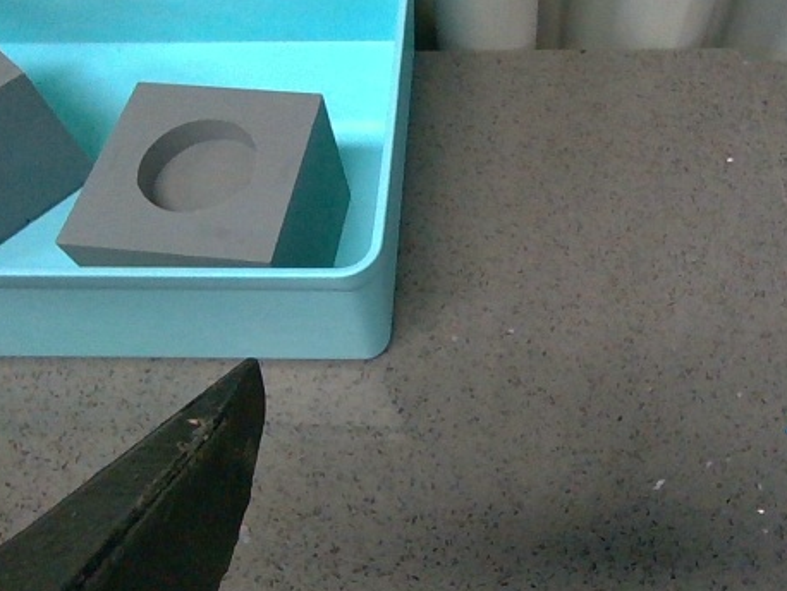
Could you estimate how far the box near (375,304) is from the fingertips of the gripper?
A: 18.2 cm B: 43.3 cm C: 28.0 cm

A

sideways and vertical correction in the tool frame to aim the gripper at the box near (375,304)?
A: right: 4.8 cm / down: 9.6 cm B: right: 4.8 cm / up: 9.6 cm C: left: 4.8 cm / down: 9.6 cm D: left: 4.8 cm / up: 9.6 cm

C

